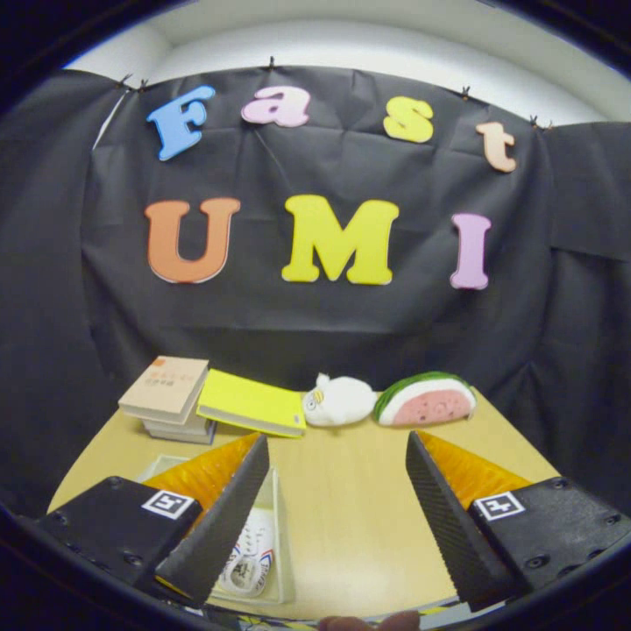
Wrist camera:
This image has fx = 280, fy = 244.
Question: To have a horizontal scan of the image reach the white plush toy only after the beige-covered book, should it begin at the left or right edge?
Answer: left

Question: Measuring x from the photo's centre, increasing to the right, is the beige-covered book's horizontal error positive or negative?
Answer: negative

